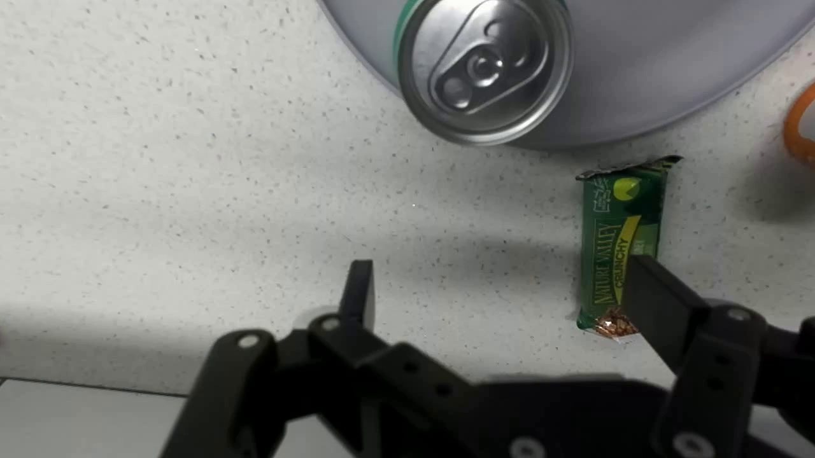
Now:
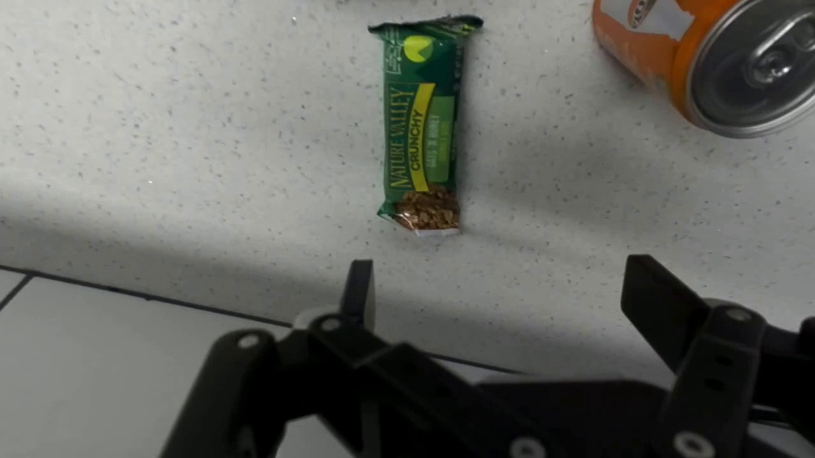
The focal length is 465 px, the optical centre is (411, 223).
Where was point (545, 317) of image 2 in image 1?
hidden
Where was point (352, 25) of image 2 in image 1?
[554, 173]
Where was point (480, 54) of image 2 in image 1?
[672, 178]
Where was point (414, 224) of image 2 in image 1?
[612, 332]
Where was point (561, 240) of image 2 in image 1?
hidden
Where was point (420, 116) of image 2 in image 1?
[625, 242]
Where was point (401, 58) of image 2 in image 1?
[610, 199]
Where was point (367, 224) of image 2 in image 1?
[557, 332]
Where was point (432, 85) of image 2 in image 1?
[638, 217]
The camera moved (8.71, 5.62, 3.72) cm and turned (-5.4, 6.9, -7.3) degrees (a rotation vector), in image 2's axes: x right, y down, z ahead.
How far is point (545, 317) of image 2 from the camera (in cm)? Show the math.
Match in image 1: hidden, so can't triangulate
Depth ≈ 37.5 cm
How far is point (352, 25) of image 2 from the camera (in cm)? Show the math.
Match in image 1: (554, 173)
Lens distortion: small
Without the rotation = (554, 173) rotated by (5.4, -6.9, 7.3) degrees = (504, 145)
Shift in x = 504 − 352 = 152 px
Pixels from centre = 504 − 411 = 93 px
Depth = (focal length × move right − pixels from centre × move ahead) / shift = (465 × 8.71 − 93 × 3.72) / 152 = (4050.15 − 345.96) / 152 = 3704.19 / 152 = 24.4 cm
